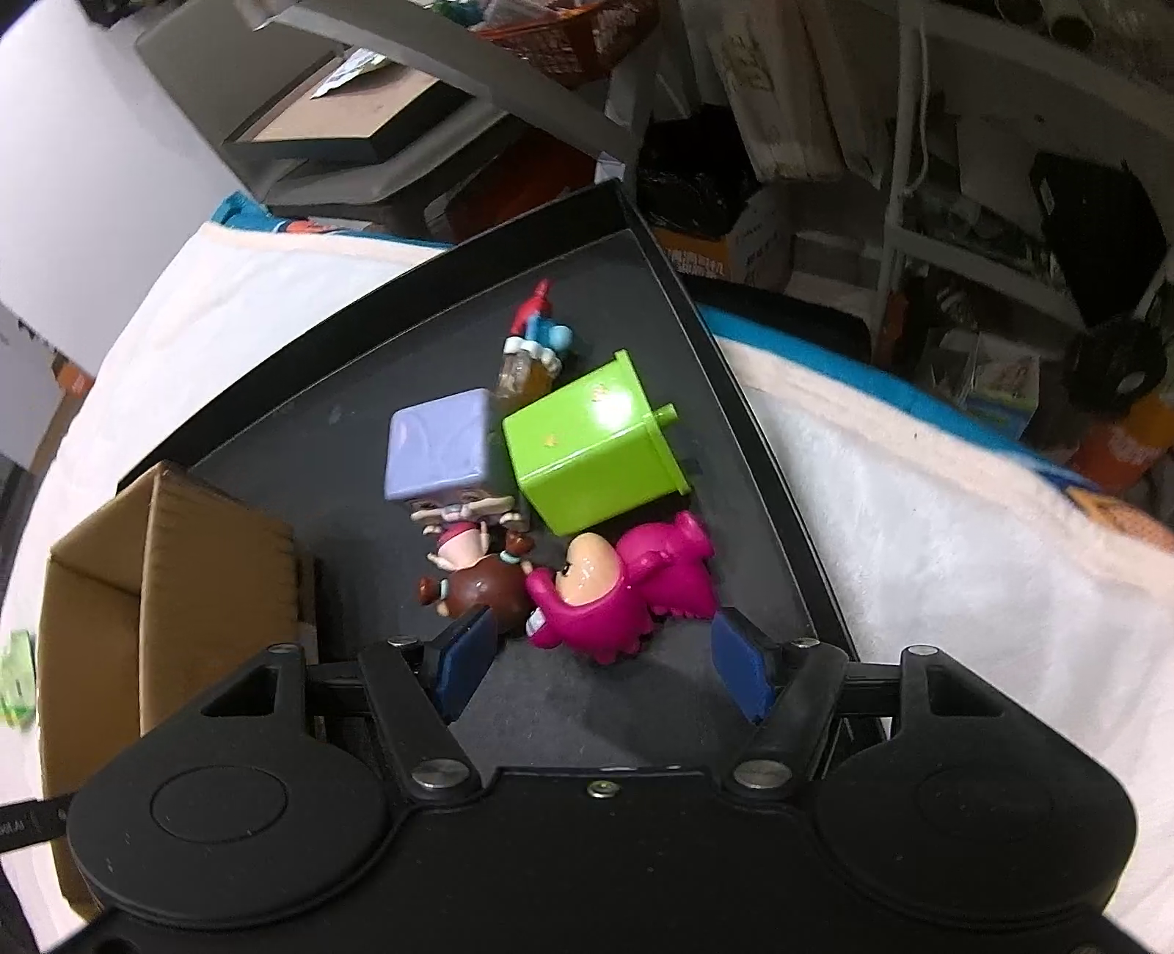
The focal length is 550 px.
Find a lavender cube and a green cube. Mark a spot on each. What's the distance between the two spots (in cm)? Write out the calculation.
Lavender cube: at (442, 456), depth ≈ 18.3 cm
Green cube: at (599, 448), depth ≈ 16.3 cm
Offset in the image plane ≈ 5.4 cm
Depth offset = 18.3 − 16.3 = 2.0 cm
Distance = √(offset in the image plane² + depth offset²) = √(5.4² + 2.0²) = 5.8 cm
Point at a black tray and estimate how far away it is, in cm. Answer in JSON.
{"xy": [741, 413], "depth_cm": 17.6}
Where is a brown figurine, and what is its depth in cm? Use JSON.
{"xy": [480, 586], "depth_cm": 17.8}
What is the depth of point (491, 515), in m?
0.196
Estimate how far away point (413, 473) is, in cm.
18.3
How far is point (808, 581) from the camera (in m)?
0.157
